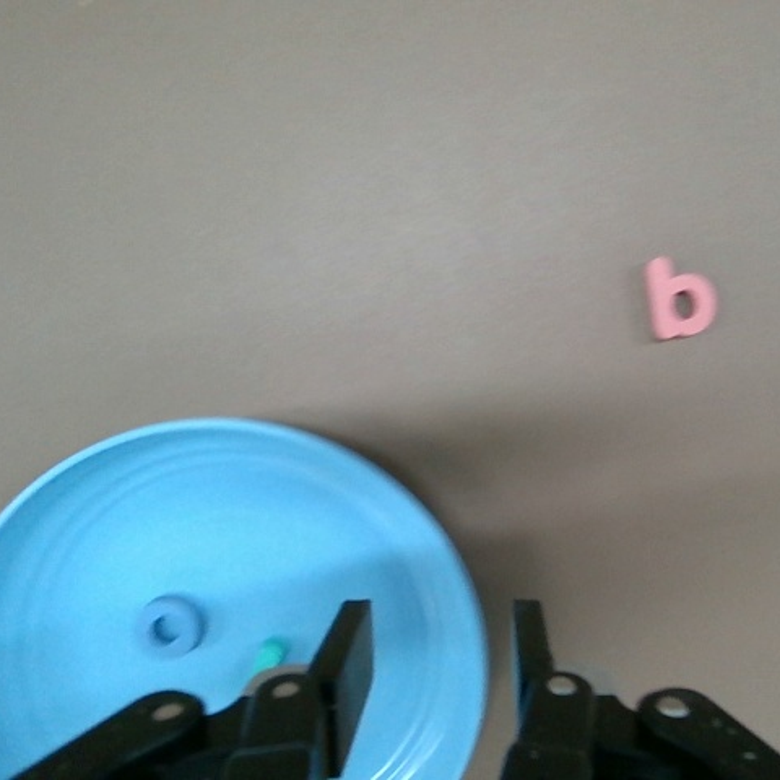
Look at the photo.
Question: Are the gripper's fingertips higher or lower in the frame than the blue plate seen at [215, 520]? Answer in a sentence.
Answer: The gripper's fingertips are lower in the frame.

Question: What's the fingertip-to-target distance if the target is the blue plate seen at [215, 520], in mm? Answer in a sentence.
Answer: Distance from the claw tips to the blue plate seen at [215, 520] is estimated at 128 mm.

